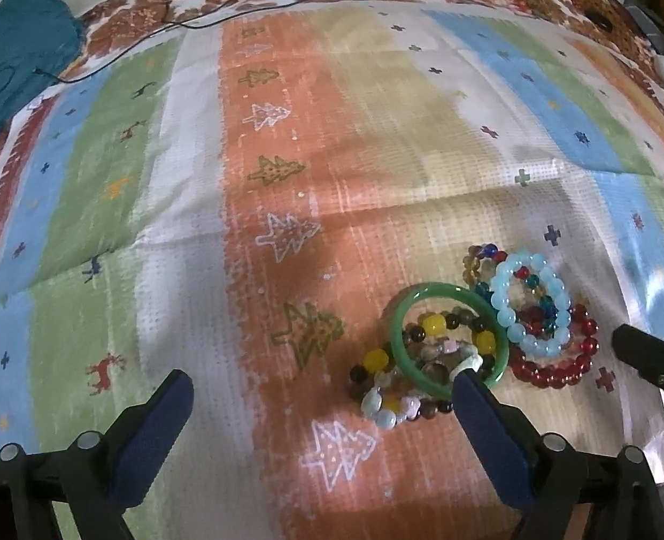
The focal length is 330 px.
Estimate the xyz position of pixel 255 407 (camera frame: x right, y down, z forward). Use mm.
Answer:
(-41, 73, 162)

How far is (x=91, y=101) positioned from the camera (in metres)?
0.313

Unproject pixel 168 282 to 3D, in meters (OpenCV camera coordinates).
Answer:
(-0.105, 0.008, 0.193)

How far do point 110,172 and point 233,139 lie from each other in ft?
0.406

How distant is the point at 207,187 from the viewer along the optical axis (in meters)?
0.231

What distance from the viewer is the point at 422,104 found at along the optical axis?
0.898 feet

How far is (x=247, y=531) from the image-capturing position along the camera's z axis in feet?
0.416

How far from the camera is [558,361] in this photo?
0.171m

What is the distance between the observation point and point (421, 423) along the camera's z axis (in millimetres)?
162

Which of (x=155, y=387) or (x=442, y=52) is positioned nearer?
(x=155, y=387)

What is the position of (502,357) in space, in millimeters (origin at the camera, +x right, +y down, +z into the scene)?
(100, 50, 168)

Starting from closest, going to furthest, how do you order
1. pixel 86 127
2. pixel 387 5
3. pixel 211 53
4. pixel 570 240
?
pixel 570 240, pixel 86 127, pixel 211 53, pixel 387 5

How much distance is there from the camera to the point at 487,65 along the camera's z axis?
12.61 inches

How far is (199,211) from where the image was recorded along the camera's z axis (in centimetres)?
21.9

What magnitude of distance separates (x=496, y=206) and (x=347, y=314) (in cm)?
13.9

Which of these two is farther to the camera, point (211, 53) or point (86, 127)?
point (211, 53)

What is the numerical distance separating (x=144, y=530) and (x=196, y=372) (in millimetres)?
109

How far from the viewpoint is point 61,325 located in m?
0.181

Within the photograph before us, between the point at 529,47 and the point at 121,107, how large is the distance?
0.598 meters

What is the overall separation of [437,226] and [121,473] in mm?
215

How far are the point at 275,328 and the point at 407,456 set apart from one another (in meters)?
0.103

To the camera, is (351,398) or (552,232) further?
(552,232)

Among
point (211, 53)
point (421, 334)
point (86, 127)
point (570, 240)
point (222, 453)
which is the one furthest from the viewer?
point (211, 53)
